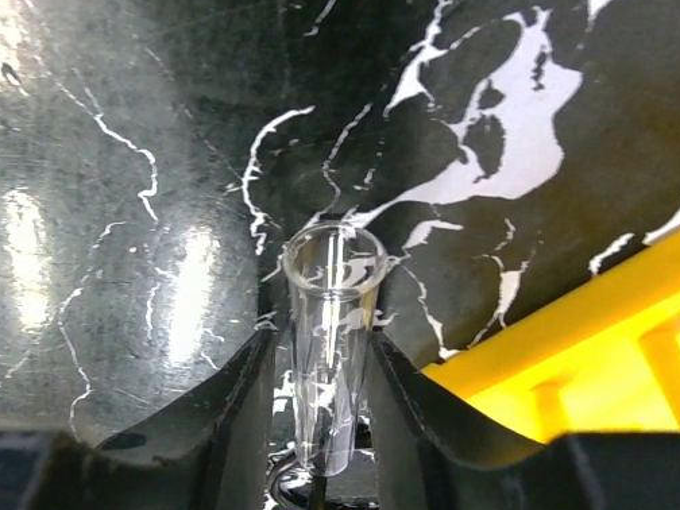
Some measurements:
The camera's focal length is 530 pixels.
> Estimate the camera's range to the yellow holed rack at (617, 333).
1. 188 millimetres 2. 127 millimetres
2.
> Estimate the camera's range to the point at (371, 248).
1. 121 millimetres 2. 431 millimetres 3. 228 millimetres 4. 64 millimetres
1.
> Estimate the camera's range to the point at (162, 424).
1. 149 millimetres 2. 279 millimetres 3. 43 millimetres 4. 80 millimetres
4.
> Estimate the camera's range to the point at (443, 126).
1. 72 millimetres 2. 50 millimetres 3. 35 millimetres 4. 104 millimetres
4.
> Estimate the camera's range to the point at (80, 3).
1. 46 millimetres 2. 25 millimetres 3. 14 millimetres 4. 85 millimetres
4.
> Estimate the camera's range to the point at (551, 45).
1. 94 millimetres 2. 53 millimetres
1.
